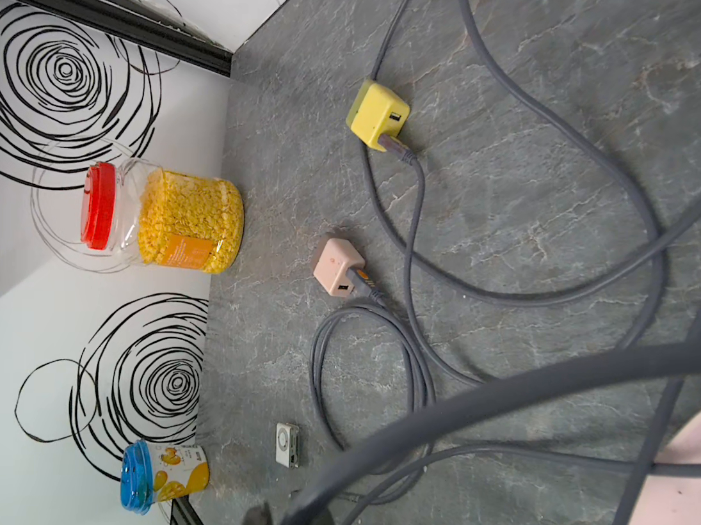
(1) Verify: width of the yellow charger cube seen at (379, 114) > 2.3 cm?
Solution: Yes
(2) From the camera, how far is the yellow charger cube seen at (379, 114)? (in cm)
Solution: 35.7
